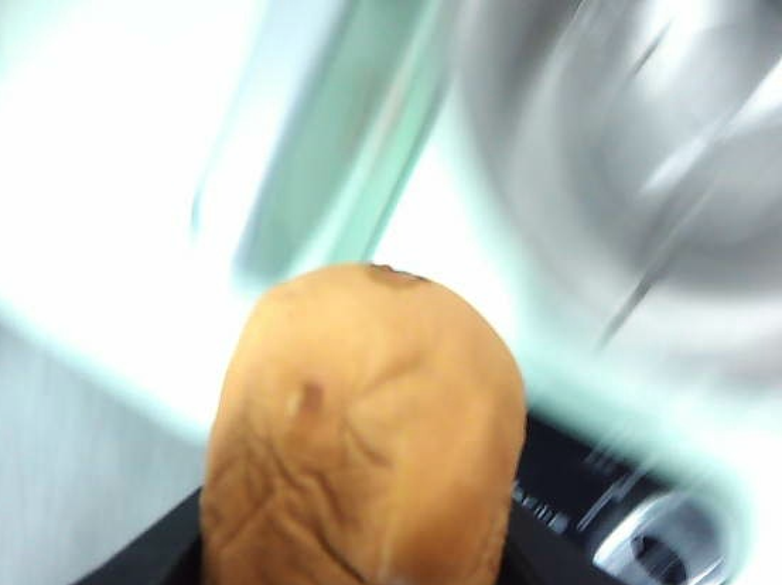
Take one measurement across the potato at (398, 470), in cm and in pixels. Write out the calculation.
Actual size ≈ 4.3 cm
Edges: (207, 470), (515, 470)
Apparent size = 515 - 207 = 308 px
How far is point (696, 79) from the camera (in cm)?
18.9
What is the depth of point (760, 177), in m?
0.185
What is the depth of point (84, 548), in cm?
35.2
